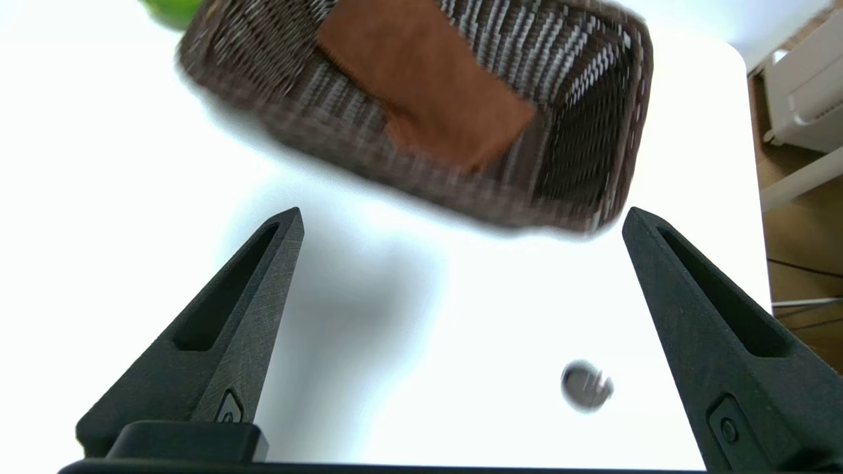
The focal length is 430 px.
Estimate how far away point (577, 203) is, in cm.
30.0
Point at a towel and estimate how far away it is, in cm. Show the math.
Location: (424, 79)
Opposite edges: (384, 110), (464, 37)
Span in pixels = √((464 − 384)² + (110 − 37)²) = 108 px
True span ≈ 8.9 cm
Depth = focal length × true span / span in pixels = 430 × 8.9 / 108 = 35.4 cm
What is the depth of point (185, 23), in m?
0.388
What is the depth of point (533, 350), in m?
0.336
